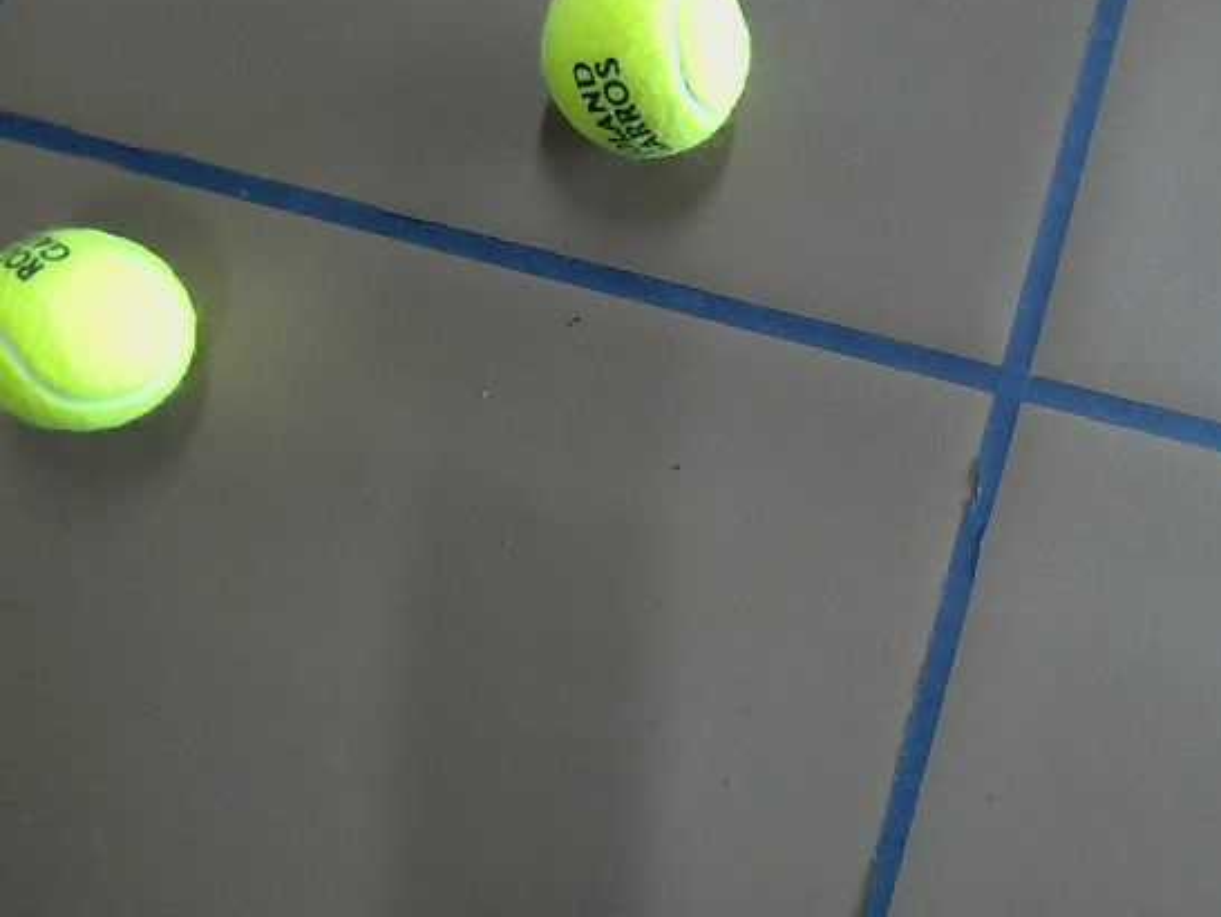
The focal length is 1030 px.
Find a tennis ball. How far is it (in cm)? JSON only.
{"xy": [642, 34], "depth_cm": 31.1}
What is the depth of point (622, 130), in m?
0.33
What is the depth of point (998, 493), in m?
0.37
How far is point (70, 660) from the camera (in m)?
0.38
